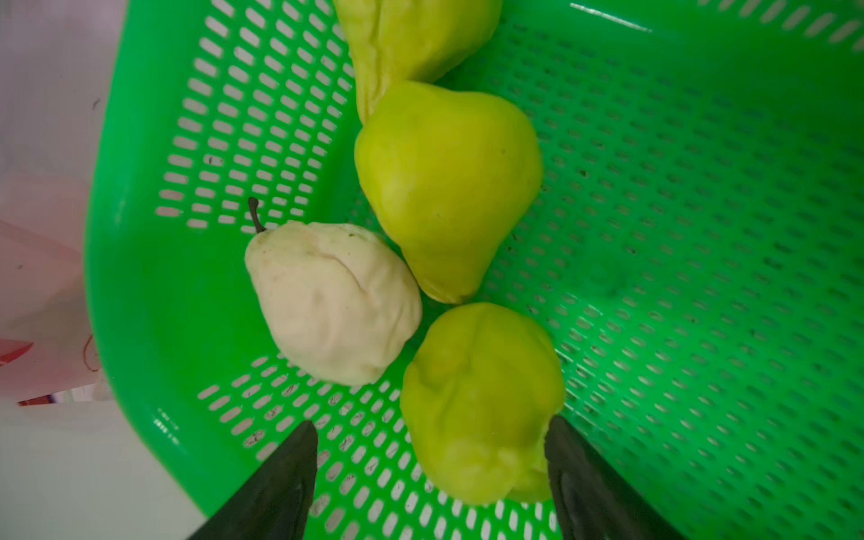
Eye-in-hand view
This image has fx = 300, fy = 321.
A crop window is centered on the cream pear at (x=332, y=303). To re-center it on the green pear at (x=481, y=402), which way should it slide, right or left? right
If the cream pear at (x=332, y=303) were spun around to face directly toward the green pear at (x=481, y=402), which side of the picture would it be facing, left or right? right
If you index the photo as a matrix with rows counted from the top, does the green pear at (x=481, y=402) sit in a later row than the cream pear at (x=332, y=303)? yes
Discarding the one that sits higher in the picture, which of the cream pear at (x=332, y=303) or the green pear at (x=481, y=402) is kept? the green pear
